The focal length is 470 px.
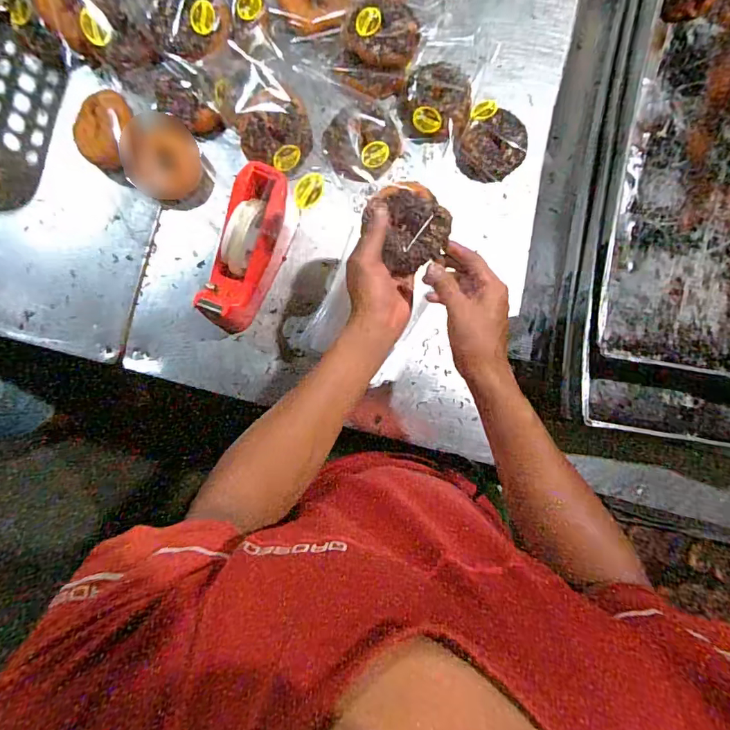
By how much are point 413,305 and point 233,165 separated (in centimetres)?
33.7

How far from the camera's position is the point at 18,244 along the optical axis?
0.67m

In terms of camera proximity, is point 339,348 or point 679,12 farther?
point 679,12

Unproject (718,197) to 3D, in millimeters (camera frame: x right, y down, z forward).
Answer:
(490, -233, 655)

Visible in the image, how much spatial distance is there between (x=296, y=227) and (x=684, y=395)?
595mm

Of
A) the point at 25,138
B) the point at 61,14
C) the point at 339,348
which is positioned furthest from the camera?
the point at 25,138

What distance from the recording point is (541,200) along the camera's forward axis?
736 millimetres

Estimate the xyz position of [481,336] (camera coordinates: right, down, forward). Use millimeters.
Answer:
(113, -28, 459)

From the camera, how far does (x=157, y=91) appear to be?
649 millimetres

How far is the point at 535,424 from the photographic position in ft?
1.48

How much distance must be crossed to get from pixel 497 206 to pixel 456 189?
0.218ft

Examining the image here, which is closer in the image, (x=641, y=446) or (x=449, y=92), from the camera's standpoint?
(x=449, y=92)

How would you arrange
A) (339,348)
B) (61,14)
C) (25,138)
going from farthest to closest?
(25,138) > (61,14) > (339,348)

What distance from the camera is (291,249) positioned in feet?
2.24

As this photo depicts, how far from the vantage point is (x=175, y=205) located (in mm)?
669

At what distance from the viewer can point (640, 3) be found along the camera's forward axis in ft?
2.08

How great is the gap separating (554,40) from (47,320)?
86.2 centimetres

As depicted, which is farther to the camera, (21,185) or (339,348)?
(21,185)

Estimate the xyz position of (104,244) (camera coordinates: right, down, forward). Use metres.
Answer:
(-0.369, -0.171, 0.671)

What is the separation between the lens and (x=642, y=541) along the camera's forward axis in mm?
749

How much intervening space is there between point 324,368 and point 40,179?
538 millimetres

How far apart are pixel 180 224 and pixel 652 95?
2.204 ft

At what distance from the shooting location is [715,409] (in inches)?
26.03
